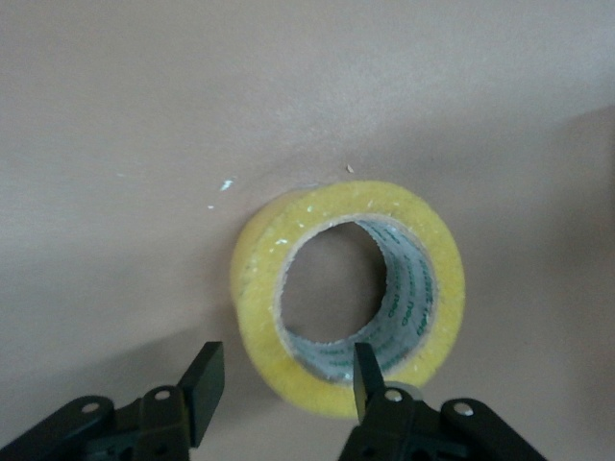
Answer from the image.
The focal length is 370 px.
5in: is the surface at column 458, row 243 farther than that from the camera? Return a boolean.
True
Depth of the tape at column 423, row 250 from the viewer, in inches?
7.0
Straight-line distance, the surface at column 532, row 24 to the tape at column 423, row 250, in inches?
7.0
Which one is more distant from the lens: the surface at column 189, row 394 or the surface at column 532, row 24?
surface at column 532, row 24
Please estimate how far the surface at column 189, row 394 lies from the surface at column 458, row 243. Use inches.
7.2
Tell me the distance between the camera and the surface at column 309, row 230. Use inches.
6.2
What is the Euclidean distance between the surface at column 88, row 419 and the surface at column 336, row 317, in inches?
5.4
Which of the two, the surface at column 224, row 244 or the surface at column 88, row 419, is further from the camera?
surface at column 224, row 244
